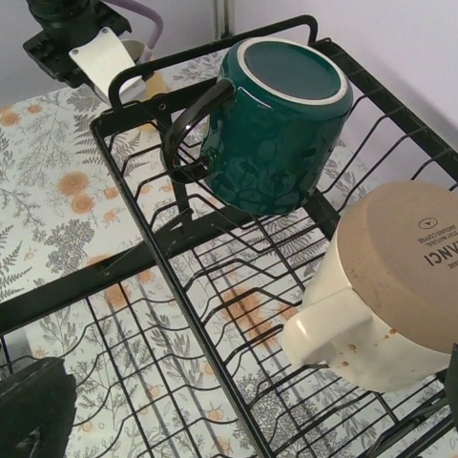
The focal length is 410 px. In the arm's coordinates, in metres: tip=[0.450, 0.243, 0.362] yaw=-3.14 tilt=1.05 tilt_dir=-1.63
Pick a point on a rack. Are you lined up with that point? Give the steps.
Rack: at (235, 260)
Going straight down, the gripper lands at: (251, 442)
Error right in the image ~ -0.016 m
Error up in the image ~ 0.231 m
Image right, in the arm's axes = (cos(yaw), sin(yaw)) = (cos(-3.14), sin(-3.14)) = (-1.000, -0.002)
Image up, in the arm's axes = (-sin(yaw), cos(yaw)) = (0.002, -1.000)
Move = error right * image right + error up * image up = -0.016 * (-1.000, -0.002) + 0.231 * (0.002, -1.000) = (0.016, -0.231) m
New position = tip + move = (0.450, 0.243) + (0.016, -0.231) = (0.466, 0.012) m
Distance to move = sqrt(0.016**2 + (-0.231)**2) = 0.232 m
Lined up (within 0.02 m)? 0.232 >= 0.02, so no
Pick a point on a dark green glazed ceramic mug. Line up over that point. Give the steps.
Dark green glazed ceramic mug: at (275, 104)
Going straight down, the gripper lands at: (251, 442)
Error right in the image ~ 0.007 m
Error up in the image ~ 0.158 m
Image right, in the arm's axes = (cos(yaw), sin(yaw)) = (cos(-3.14), sin(-3.14)) = (-1.000, -0.002)
Image up, in the arm's axes = (-sin(yaw), cos(yaw)) = (0.002, -1.000)
Move = error right * image right + error up * image up = 0.007 * (-1.000, -0.002) + 0.158 * (0.002, -1.000) = (-0.007, -0.158) m
New position = tip + move = (0.450, 0.243) + (-0.007, -0.158) = (0.443, 0.085) m
Distance to move = sqrt((-0.007)**2 + (-0.158)**2) = 0.158 m
Already lined up (within 0.02 m)? 0.158 >= 0.02, so no
